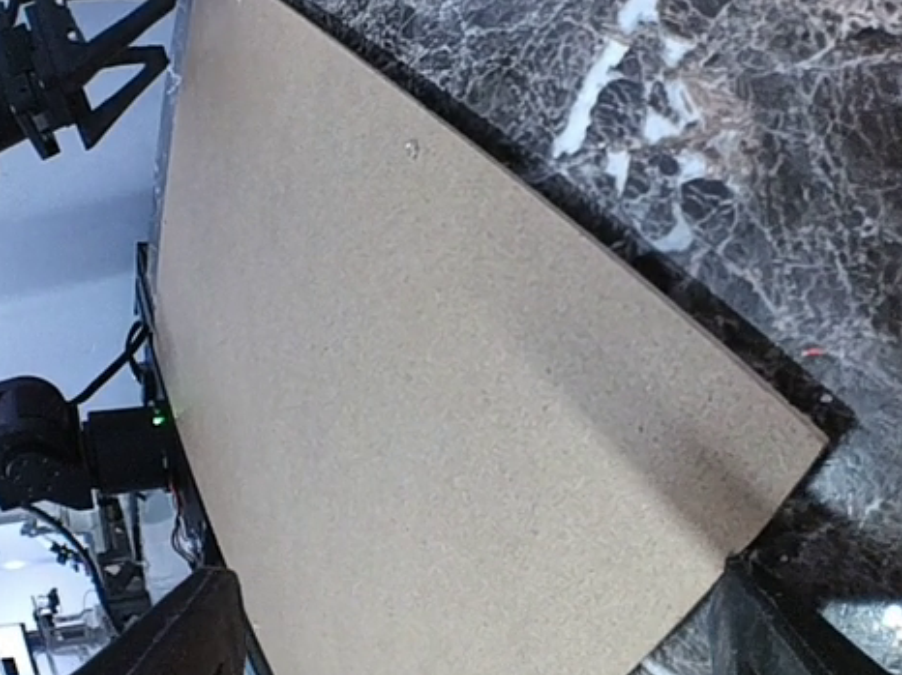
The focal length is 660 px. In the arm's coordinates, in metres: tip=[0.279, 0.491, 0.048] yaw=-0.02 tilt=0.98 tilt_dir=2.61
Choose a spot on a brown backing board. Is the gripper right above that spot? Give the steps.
Brown backing board: at (482, 465)
Where the gripper would land: (618, 550)
Offset right in the picture: about -0.041 m
Offset up in the picture: about 0.007 m
Picture right, in the arm's axes = (cos(yaw), sin(yaw)) = (cos(-0.02), sin(-0.02)) = (1.000, -0.020)
Picture up, in the arm's axes = (-sin(yaw), cos(yaw)) = (0.020, 1.000)
Move = offset right * picture right + offset up * picture up = -0.041 * (1.000, -0.020) + 0.007 * (0.020, 1.000) = (-0.041, 0.008) m
New position = tip + move = (0.279, 0.491) + (-0.041, 0.008) = (0.238, 0.499) m
Length of the move = sqrt((-0.041)^2 + 0.008^2) = 0.042 m
Lined up (within 0.02 m)? 0.042 >= 0.02, so no
